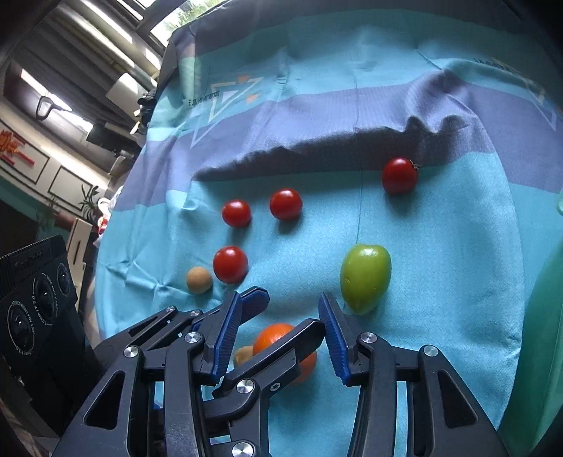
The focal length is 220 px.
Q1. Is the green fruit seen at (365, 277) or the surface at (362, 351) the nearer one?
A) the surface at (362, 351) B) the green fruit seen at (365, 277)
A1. A

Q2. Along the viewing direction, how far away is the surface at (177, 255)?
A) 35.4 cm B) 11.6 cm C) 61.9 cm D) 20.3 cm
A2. D

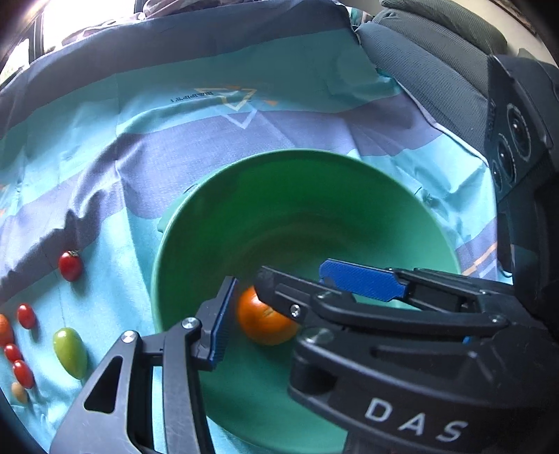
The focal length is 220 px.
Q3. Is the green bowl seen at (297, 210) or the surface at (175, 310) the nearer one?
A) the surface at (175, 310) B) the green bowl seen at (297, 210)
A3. A

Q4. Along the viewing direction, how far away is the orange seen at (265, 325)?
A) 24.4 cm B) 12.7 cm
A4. B

